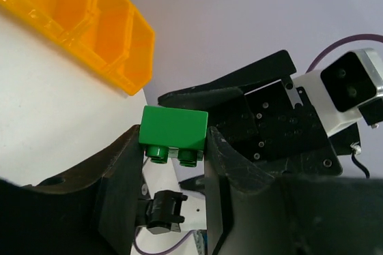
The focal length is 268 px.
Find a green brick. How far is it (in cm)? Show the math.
Pixel: (173, 127)
Opposite edges: (139, 132), (204, 140)
Apparent span = sqrt((204 - 139)^2 + (140 - 132)^2) = 65 px
Physical span: about 3.1 cm
Depth = focal length * physical span / apparent span = 268 * 3.1 / 65 = 12.8 cm
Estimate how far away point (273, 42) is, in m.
0.69
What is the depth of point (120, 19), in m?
0.58
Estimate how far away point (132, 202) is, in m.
0.11
